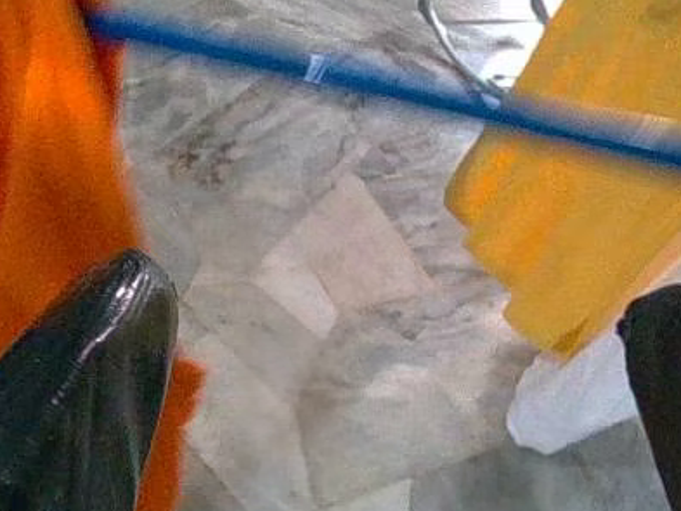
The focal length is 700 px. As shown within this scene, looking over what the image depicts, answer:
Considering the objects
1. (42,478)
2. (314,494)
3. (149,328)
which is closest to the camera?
(42,478)

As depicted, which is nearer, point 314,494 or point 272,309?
point 314,494

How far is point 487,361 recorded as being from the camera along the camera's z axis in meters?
1.14

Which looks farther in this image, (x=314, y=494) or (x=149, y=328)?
(x=314, y=494)

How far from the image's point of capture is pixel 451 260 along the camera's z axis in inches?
51.04

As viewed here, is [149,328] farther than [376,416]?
No

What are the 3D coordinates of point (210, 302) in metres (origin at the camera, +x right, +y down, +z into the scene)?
(-0.199, 0.073, 1.078)

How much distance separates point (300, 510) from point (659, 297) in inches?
33.49

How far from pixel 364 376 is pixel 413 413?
0.297 feet

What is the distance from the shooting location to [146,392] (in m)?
0.09

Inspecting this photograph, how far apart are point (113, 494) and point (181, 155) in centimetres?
127.5

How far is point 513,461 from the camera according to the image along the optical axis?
100.7 centimetres

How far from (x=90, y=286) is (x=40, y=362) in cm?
1.7

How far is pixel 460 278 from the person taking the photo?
49.87 inches

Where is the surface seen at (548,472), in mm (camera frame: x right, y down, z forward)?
(308, 320, 1011)

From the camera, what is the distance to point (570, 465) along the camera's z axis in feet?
3.37

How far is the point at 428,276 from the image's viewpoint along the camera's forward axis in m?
1.25

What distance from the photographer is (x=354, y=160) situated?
144.6 cm

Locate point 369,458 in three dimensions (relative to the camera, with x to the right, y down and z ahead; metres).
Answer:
(0.042, 0.281, 0.953)

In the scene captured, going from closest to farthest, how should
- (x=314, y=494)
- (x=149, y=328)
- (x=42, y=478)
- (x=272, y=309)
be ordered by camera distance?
(x=42, y=478)
(x=149, y=328)
(x=314, y=494)
(x=272, y=309)

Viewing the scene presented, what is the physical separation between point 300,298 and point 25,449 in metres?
1.07

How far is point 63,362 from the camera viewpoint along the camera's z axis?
69 millimetres
